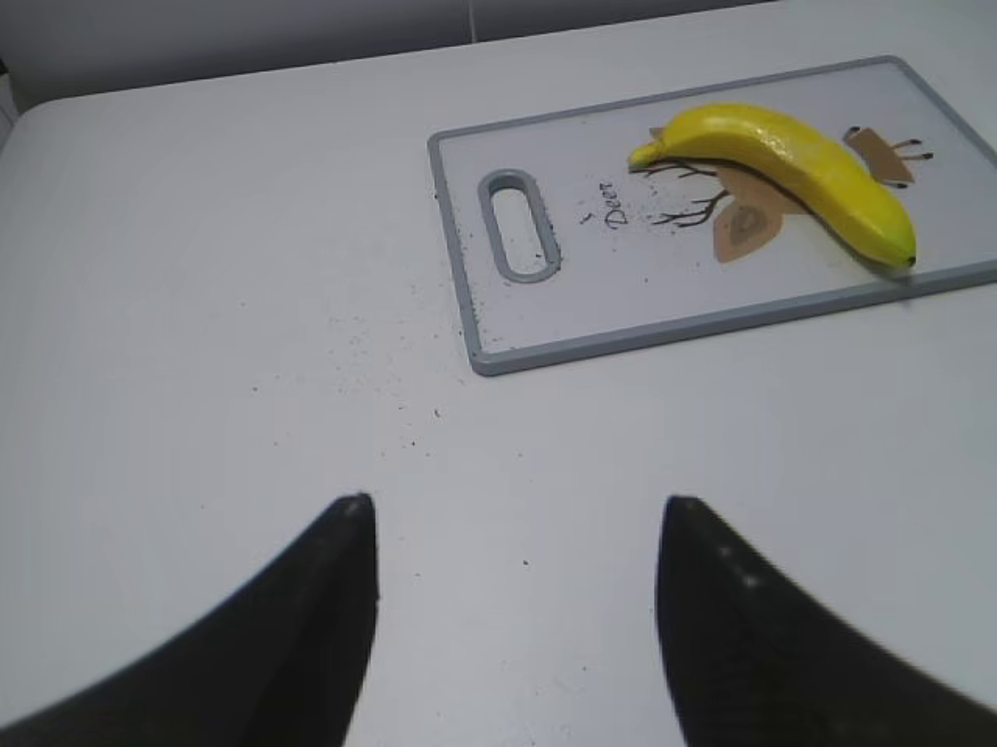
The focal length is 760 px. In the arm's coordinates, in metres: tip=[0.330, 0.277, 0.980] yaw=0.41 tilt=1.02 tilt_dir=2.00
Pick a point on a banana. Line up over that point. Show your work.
Banana: pixel (795, 170)
Going straight down, the gripper lands: below the image
Gap right in the image ≈ 0.172 m
Gap up in the image ≈ 0.335 m
Image right, in the arm's axes = (cos(yaw), sin(yaw)) = (cos(0.41), sin(0.41)) = (0.917, 0.399)
Image up, in the arm's axes = (-sin(yaw), cos(yaw)) = (-0.399, 0.917)
Move = gap right × image right + gap up × image up = 0.172 × (0.917, 0.399) + 0.335 × (-0.399, 0.917) = (0.024, 0.376) m
New position = tip + move = (0.330, 0.277) + (0.024, 0.376) = (0.354, 0.653) m
Distance to move = √(0.024² + 0.376²) = 0.377 m
Lined up already (within 0.02 m)? 0.377 ≥ 0.02, so no
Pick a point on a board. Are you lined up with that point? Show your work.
Board: pixel (466, 294)
Going straight down, the gripper lands: below the image
Gap right in the image ≈ -0.032 m
Gap up in the image ≈ 0.263 m
Image right, in the arm's axes = (cos(yaw), sin(yaw)) = (cos(0.41), sin(0.41)) = (0.917, 0.399)
Image up, in the arm's axes = (-sin(yaw), cos(yaw)) = (-0.399, 0.917)
Move = gap right × image right + gap up × image up = -0.032 × (0.917, 0.399) + 0.263 × (-0.399, 0.917) = (-0.134, 0.228) m
New position = tip + move = (0.330, 0.277) + (-0.134, 0.228) = (0.196, 0.505) m
Distance to move = √((-0.134)² + 0.228²) = 0.264 m
Lined up (within 0.02 m)? 0.264 ≥ 0.02, so no
